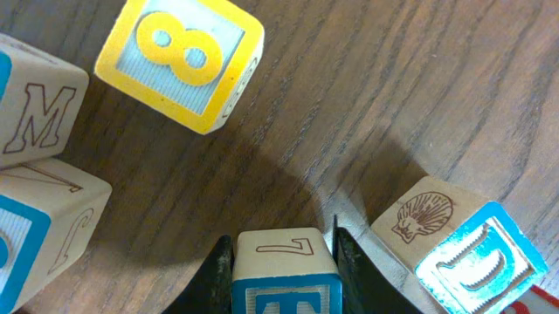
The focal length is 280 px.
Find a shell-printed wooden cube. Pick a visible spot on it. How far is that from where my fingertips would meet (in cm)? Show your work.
Where the fingertips would meet: at (276, 259), depth ≈ 9.5 cm
Shell-printed wooden cube: at (425, 216), depth ≈ 8.8 cm
Forward = object depth − fingertip depth = 8.8 − 9.5 = -0.7 cm
Right of the fingertips ≈ 4.7 cm
Down from the fingertips ≈ -1.6 cm
Straight-line distance = √(forward² + right² + down²) = √((-0.7)² + 4.7² + (-1.6)²) = 5.0 cm
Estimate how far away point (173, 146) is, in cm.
9.8
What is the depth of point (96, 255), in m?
0.102
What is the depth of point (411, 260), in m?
0.080
